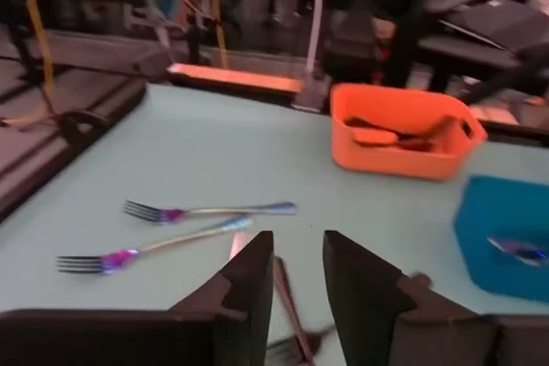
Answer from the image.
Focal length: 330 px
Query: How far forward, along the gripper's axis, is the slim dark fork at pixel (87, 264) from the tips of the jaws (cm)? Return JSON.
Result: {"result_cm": 19.1}
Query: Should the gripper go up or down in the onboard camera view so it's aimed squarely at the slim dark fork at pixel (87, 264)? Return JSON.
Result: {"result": "down"}
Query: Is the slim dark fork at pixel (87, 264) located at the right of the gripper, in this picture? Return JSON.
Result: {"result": false}
